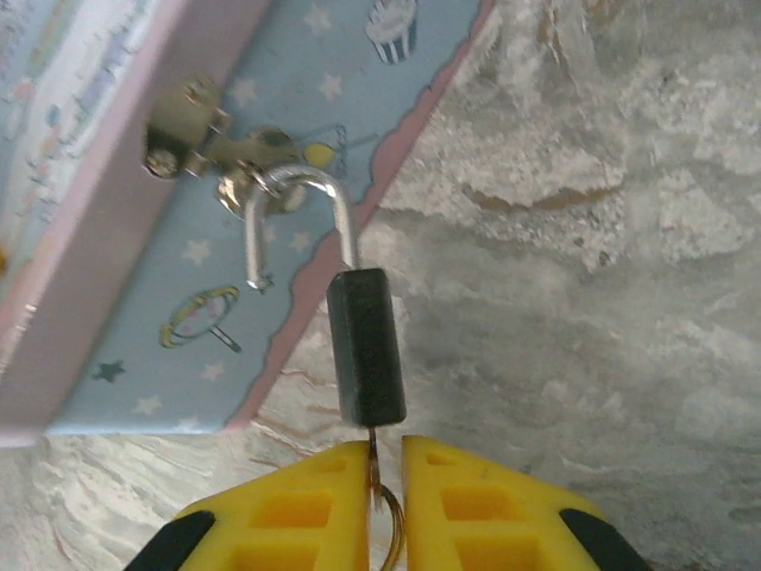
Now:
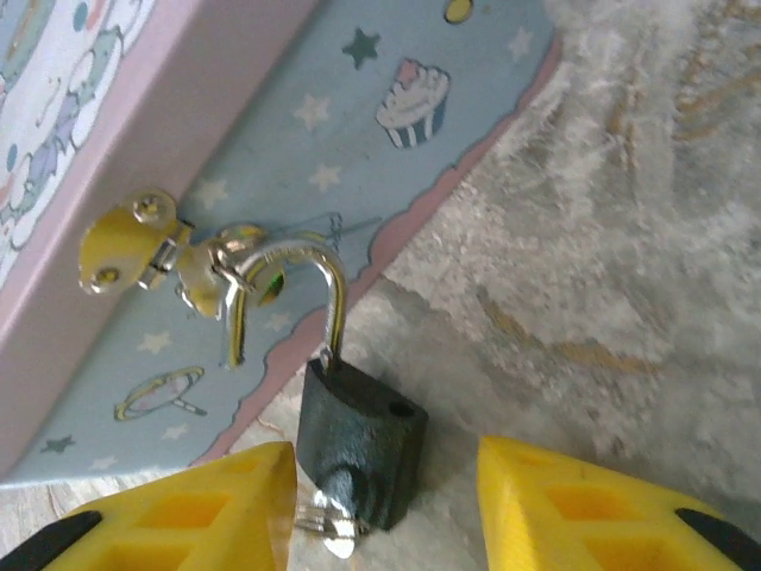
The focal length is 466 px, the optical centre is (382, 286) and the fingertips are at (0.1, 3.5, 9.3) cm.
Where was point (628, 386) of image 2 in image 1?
[600, 210]
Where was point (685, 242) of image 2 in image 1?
[616, 95]
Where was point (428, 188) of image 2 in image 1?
[411, 107]
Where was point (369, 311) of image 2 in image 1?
[370, 238]
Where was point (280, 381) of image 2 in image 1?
[305, 317]
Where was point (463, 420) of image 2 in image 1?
[471, 290]
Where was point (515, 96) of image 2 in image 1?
[467, 23]
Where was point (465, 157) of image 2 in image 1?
[436, 79]
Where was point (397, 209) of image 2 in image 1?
[389, 127]
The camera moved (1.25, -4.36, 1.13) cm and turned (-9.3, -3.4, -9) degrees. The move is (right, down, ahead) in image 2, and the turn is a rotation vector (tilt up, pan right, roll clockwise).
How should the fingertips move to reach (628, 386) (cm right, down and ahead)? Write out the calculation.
In image 1: (600, 210)
Lens distortion: small
Without the rotation = (600, 210) rotated by (9.3, 3.4, 9) degrees = (659, 167)
Disparity in y = 167 - 386 = -219 px
Pixels from centre = 167 - 286 = -119 px
Depth = (focal length * move down - pixels from centre * move ahead) / disparity = (466 * (-4.36) - (-119) * 1.13) / (-219) = (-2031.76 - (-134.47)) / (-219) = -1897.29 / (-219) = 8.7 cm
Right of the camera = (x - centre x) * depth / focal length = (628 - 382) * 8.7 / 466 = 4.6 cm
Down from the camera = (y - centre y) * depth / focal length = (386 - 286) * 8.7 / 466 = 1.9 cm
Offset = (right, down, depth) - fingertips = (4.6, 1.9, 8.7) - (0.1, 3.5, 9.3) = (4.5, -1.6, -0.6) cm
Between the fingers? maybe
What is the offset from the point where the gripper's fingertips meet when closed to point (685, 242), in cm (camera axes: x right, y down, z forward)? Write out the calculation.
In image 1: (616, 95)
Lens distortion: small
Without the rotation = (616, 95) rotated by (9.3, 3.4, 9) degrees = (710, 38)
Disparity in y = 38 - 242 = -204 px
Pixels from centre = 38 - 286 = -248 px
Depth = (focal length * move down - pixels from centre * move ahead) / disparity = (466 * (-4.36) - (-248) * 1.13) / (-204) = (-2031.76 - (-280.24)) / (-204) = -1751.52 / (-204) = 8.6 cm
Right of the camera = (x - centre x) * depth / focal length = (685 - 382) * 8.6 / 466 = 5.6 cm
Down from the camera = (y - centre y) * depth / focal length = (242 - 286) * 8.6 / 466 = -0.8 cm
Offset = (right, down, depth) - fingertips = (5.6, -0.8, 8.6) - (0.1, 3.5, 9.3) = (5.5, -4.3, -0.7) cm
Between the fingers? no
